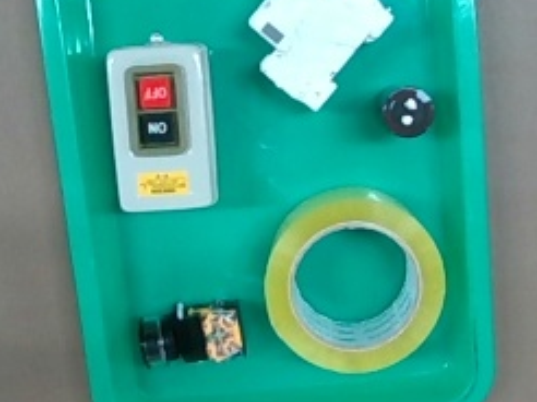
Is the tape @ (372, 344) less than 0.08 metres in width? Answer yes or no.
no
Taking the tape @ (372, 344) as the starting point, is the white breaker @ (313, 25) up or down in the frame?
up
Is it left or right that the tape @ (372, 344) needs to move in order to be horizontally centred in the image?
left
